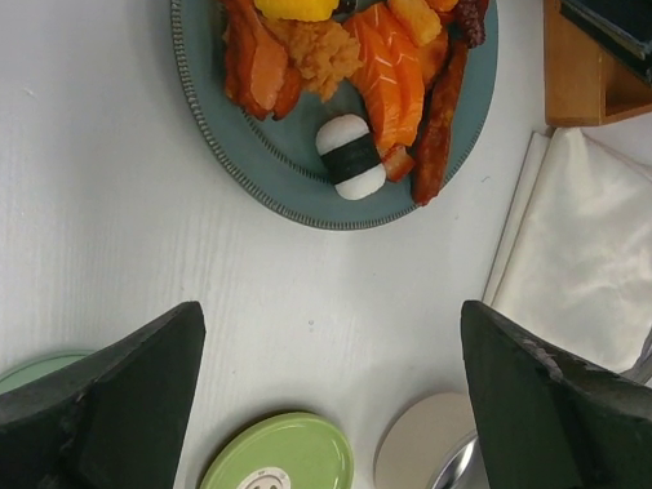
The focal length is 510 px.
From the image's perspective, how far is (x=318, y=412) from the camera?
358 mm

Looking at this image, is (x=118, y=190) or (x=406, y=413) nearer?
(x=118, y=190)

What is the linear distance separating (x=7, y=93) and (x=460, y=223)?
0.299 metres

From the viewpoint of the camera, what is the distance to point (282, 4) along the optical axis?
236 millimetres

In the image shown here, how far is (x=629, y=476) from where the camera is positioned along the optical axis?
61 millimetres

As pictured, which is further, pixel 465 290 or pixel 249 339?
pixel 465 290

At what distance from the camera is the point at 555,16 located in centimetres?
37.7

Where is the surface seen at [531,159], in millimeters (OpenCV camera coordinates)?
(168, -70, 406)

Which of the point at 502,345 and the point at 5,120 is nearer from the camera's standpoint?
the point at 502,345

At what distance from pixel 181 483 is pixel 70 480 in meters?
0.271

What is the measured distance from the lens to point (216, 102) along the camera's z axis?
10.27 inches

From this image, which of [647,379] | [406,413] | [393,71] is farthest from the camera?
[647,379]

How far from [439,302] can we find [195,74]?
0.247 m

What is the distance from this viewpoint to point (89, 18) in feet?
0.786

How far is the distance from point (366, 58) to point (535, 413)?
234 mm

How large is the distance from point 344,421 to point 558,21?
0.343 meters

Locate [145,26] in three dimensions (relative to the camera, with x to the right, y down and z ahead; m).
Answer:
(-0.090, -0.109, 0.252)

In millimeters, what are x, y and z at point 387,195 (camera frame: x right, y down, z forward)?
(40, -32, 326)

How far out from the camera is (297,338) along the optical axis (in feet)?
1.102

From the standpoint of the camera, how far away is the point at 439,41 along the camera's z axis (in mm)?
306

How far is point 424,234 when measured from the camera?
0.372m

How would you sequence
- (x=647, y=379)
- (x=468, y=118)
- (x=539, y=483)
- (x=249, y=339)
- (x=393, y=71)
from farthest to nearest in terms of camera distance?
(x=647, y=379) > (x=468, y=118) > (x=249, y=339) > (x=393, y=71) > (x=539, y=483)

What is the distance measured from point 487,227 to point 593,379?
13.04 inches
